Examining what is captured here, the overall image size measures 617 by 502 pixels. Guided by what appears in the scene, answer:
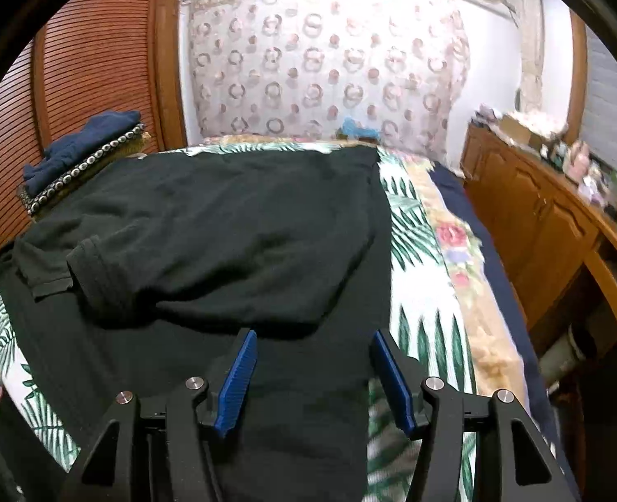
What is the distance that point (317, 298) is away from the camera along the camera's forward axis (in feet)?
0.45

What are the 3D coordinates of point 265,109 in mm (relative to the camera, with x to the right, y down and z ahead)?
(-362, -1179, 1900)

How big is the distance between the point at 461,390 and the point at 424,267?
9.1cm

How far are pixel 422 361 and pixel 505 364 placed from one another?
41.1 centimetres

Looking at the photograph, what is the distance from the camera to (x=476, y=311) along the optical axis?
1.489 ft

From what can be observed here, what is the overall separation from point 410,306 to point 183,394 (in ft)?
0.42

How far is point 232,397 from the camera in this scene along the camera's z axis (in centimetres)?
7.4

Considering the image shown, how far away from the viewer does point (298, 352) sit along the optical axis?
4.78 inches

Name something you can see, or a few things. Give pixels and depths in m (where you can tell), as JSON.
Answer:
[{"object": "sleeve", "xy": [90, 269]}, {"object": "wooden dresser", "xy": [542, 220]}, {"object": "black polo shirt", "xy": [242, 237], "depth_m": 0.173}]

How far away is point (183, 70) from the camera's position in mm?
1629

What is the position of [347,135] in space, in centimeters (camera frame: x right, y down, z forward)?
(29.0, -88.1, 179.9)

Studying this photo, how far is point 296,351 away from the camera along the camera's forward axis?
122 mm

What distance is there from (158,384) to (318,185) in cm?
20.5

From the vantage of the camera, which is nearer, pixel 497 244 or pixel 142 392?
pixel 142 392

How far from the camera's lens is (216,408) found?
64 millimetres

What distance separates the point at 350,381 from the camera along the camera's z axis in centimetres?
10.8

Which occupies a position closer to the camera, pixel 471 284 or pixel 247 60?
pixel 471 284

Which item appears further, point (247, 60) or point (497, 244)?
point (247, 60)
